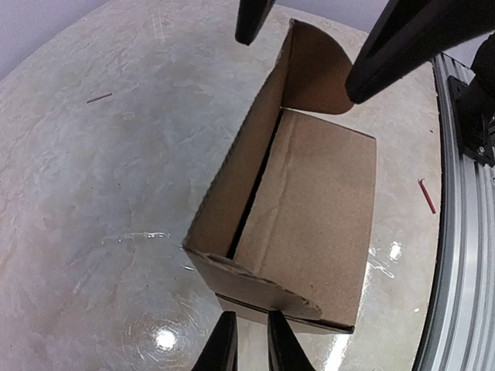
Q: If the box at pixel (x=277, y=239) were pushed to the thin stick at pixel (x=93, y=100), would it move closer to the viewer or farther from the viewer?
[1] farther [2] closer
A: [1]
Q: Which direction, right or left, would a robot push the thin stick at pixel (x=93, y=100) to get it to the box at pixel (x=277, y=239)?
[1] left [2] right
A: [2]
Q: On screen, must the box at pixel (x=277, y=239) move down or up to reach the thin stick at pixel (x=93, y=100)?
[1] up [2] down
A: [1]
